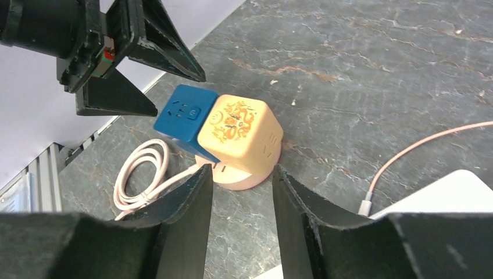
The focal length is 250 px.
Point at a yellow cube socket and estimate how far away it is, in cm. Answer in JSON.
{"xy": [240, 135], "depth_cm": 21.4}
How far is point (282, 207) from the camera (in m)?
0.100
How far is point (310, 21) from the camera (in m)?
0.359
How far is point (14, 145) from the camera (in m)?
0.474
